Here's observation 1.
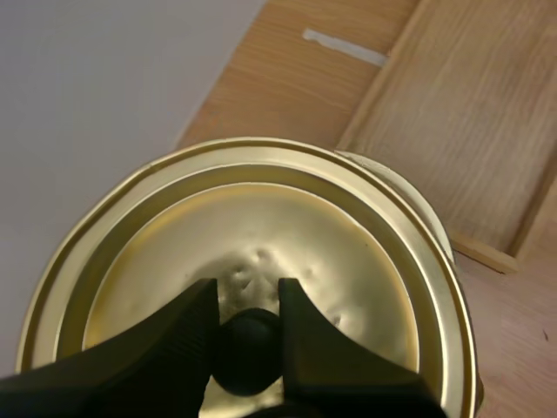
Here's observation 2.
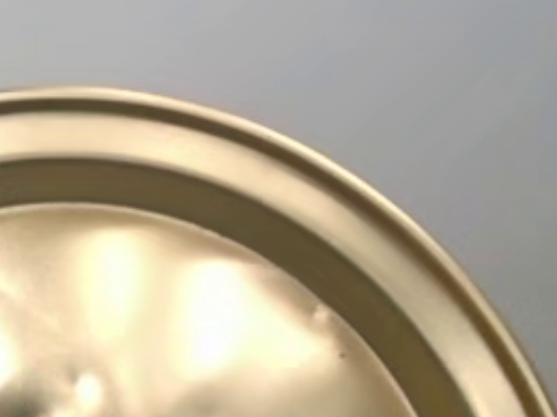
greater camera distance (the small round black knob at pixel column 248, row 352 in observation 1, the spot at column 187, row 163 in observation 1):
spot at column 187, row 163 in observation 1
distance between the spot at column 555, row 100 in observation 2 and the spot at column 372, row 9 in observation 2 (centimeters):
13
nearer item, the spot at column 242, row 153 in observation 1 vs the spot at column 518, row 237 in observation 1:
spot at column 242, row 153 in observation 1
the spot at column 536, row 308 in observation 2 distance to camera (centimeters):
57
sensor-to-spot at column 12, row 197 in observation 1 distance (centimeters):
36
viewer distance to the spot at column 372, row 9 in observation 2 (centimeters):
49
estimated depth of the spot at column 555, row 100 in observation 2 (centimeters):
53
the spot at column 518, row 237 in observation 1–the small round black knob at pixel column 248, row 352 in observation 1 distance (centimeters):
23
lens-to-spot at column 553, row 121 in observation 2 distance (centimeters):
54
